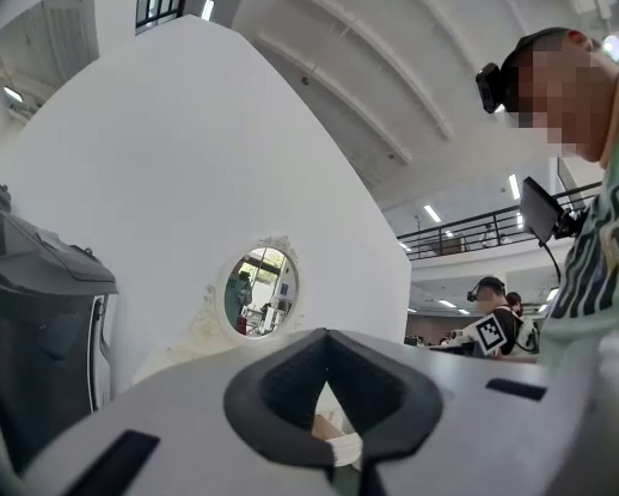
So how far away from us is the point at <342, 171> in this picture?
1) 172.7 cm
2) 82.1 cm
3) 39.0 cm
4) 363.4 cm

1) 172.7 cm

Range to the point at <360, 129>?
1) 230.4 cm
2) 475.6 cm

2) 475.6 cm

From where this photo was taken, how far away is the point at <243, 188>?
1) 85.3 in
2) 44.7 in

2) 44.7 in

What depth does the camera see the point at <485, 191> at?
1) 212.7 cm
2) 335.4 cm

2) 335.4 cm

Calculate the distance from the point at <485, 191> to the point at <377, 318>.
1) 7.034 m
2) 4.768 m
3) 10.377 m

2) 4.768 m

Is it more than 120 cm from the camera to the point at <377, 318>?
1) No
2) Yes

2) Yes

